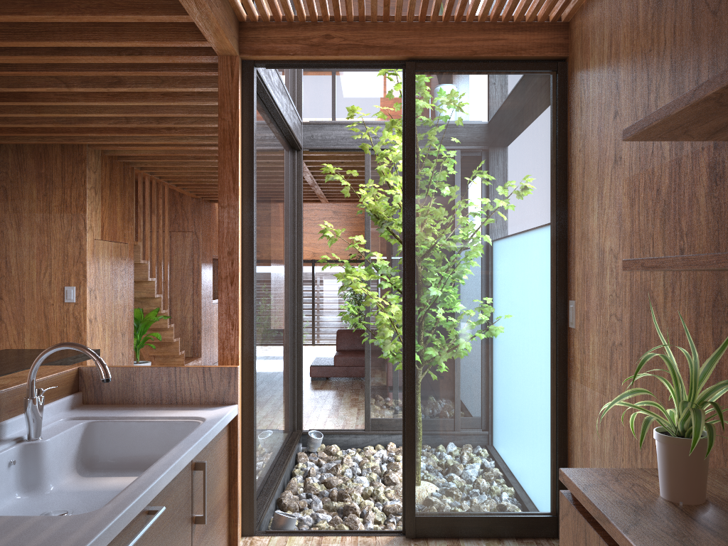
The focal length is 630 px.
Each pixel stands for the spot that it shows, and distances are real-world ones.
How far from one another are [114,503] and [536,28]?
270 centimetres

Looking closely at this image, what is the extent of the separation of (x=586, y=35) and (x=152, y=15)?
182cm

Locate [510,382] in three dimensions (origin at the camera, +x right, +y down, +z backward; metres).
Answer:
(0.65, 0.50, -3.01)

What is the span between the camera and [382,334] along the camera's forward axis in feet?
12.5

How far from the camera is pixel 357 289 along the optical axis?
3.59 meters

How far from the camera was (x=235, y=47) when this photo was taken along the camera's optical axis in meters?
2.90

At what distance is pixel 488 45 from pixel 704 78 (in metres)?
1.39

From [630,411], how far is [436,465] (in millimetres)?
1065

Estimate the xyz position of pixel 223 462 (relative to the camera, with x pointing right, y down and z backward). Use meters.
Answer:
(-0.51, 0.62, -2.11)

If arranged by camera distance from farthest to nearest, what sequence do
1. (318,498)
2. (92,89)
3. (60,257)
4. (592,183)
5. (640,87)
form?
(60,257)
(318,498)
(92,89)
(592,183)
(640,87)

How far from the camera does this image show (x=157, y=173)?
649 centimetres

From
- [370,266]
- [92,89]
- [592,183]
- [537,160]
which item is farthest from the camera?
[370,266]

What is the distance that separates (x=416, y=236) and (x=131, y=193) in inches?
155

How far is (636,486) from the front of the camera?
4.74 ft

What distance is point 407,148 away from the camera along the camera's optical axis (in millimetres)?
2995

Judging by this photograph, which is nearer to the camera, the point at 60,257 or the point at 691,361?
the point at 691,361

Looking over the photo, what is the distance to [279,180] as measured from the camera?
169 inches

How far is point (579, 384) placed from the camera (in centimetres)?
282

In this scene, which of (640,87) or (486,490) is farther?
(486,490)

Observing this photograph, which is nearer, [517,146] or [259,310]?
[517,146]

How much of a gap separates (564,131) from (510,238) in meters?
0.57

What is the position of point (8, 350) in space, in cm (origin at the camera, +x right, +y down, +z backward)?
(-264, 54, -455)

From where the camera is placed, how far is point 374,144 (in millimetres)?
5066
